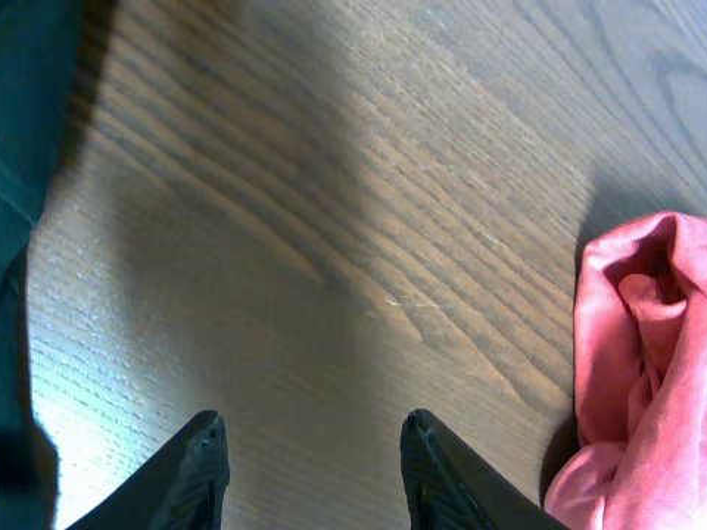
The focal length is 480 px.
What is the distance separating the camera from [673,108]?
35.1 centimetres

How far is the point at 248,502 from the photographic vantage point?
0.655 feet

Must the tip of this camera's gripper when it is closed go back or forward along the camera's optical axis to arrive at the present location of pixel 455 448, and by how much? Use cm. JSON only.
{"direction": "back", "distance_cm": 1.9}

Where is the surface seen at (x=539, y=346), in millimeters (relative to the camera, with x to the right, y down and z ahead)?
(105, 47, 281)

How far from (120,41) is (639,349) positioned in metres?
0.32

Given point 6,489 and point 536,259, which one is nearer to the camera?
point 6,489

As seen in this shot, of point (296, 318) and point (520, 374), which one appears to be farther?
point (520, 374)

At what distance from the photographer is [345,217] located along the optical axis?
0.23 m

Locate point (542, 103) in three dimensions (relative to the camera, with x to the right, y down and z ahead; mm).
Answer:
(112, -96, 293)

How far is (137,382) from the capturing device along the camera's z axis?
182 mm

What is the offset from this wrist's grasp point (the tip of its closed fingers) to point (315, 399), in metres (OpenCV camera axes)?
(-0.009, 0.027, 0.122)

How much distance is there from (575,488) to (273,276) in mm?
196

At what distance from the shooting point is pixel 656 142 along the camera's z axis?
340mm

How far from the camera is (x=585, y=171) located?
12.05 inches

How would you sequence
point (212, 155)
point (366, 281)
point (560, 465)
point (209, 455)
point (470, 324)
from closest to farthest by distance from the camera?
point (209, 455) < point (212, 155) < point (366, 281) < point (470, 324) < point (560, 465)

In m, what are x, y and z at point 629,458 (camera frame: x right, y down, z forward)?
(0.135, 0.095, 0.244)

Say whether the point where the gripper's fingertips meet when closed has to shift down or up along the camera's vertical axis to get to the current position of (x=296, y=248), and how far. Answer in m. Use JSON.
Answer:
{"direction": "up", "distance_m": 0.042}

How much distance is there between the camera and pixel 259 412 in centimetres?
20.4

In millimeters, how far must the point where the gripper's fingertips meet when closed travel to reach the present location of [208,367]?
114

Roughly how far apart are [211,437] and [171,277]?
12.1cm

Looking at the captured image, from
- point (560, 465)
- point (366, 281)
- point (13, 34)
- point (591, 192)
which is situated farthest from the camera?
point (591, 192)

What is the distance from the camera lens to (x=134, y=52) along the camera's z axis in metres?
0.19

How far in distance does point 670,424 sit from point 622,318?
0.07 meters

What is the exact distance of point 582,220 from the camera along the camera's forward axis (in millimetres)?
302

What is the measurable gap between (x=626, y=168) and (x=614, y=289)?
0.09 meters

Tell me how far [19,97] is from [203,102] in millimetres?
80

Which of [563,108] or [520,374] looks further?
[563,108]
